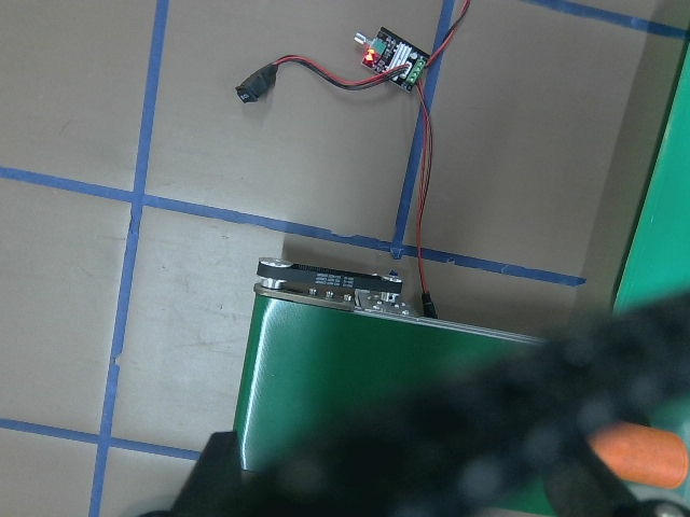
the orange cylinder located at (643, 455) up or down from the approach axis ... down
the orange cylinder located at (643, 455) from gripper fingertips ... 33 centimetres
